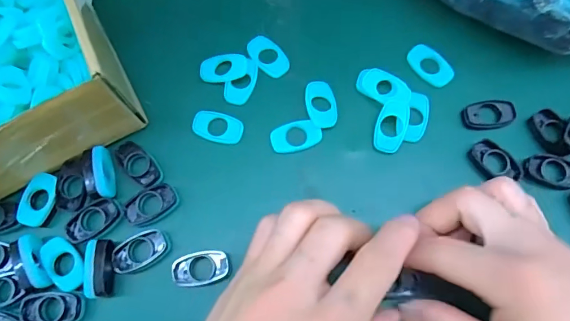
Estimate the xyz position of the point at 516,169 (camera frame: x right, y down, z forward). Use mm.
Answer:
(140, 5, 252)

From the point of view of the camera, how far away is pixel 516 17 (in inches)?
10.24

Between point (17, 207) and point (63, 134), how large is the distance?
5.8 cm

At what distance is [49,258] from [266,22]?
20.6 cm

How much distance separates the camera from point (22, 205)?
25.3cm

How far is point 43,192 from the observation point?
0.852ft

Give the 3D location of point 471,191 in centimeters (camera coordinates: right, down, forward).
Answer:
(9.7, 1.6, 21.7)

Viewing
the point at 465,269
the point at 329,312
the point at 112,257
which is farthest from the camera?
the point at 112,257

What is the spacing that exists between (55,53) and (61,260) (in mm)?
124

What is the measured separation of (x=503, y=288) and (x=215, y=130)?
0.182 m

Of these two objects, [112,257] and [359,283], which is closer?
[359,283]

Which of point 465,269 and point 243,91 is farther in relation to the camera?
point 243,91

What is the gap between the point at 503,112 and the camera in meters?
0.263

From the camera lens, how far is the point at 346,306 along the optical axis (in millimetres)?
177

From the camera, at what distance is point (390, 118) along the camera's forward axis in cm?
26.5

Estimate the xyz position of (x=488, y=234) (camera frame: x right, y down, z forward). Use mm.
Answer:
(101, 36, 205)

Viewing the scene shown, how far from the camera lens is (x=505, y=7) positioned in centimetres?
25.9

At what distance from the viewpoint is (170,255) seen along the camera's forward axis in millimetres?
255

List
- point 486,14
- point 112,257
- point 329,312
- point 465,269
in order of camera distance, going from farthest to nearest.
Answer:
point 486,14 > point 112,257 > point 465,269 > point 329,312

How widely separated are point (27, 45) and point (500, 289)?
290 millimetres

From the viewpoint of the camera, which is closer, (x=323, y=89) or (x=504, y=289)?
(x=504, y=289)

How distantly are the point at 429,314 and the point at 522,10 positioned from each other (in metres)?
0.190

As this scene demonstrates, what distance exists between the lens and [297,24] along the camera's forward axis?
0.968 ft
